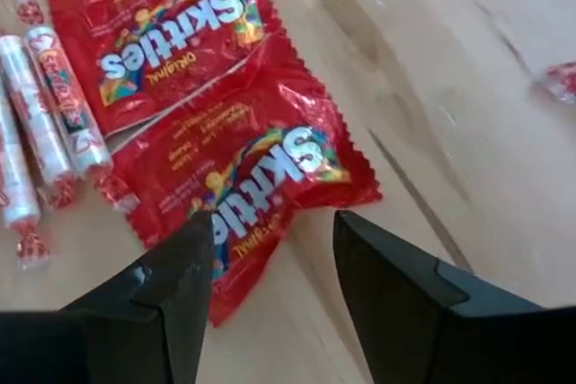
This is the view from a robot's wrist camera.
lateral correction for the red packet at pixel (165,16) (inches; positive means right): -1.6
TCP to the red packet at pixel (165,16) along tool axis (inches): 2.3
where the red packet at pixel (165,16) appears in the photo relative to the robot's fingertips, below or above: above
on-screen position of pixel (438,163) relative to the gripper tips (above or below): above
